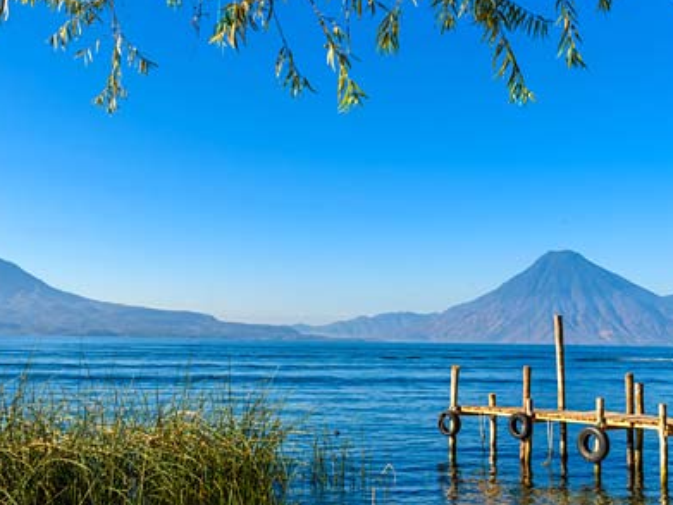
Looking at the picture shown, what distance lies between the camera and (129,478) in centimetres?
1286

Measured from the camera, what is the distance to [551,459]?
21.7 metres

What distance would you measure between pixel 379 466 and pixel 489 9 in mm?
15413

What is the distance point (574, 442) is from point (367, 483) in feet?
36.6

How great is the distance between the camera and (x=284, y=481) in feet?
48.7

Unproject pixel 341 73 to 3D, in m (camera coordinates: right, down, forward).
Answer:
(0.04, -1.38, 6.56)

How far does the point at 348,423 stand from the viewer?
31640 mm

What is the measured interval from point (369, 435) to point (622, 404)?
2328 cm

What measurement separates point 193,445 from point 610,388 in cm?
5094

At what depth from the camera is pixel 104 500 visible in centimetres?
1244

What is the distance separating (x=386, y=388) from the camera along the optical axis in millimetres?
53144

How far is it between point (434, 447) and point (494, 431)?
13.0 ft

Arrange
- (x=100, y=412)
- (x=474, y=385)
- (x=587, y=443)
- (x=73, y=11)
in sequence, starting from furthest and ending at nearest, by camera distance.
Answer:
(x=474, y=385) > (x=587, y=443) > (x=100, y=412) > (x=73, y=11)

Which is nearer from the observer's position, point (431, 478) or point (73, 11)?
point (73, 11)

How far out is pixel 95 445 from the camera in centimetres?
1267

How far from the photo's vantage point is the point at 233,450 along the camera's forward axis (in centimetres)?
1370

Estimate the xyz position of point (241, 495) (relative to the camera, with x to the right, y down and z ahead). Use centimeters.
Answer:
(-147, 375, 1320)

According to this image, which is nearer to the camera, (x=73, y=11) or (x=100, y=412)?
(x=73, y=11)

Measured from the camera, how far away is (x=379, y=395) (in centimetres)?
4709

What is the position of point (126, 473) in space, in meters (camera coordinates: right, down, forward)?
(-3.19, 3.35, 12.92)

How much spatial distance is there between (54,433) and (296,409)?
26.2 meters

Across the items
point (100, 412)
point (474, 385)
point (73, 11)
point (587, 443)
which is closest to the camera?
point (73, 11)

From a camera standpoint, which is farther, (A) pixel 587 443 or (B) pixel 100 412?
(A) pixel 587 443
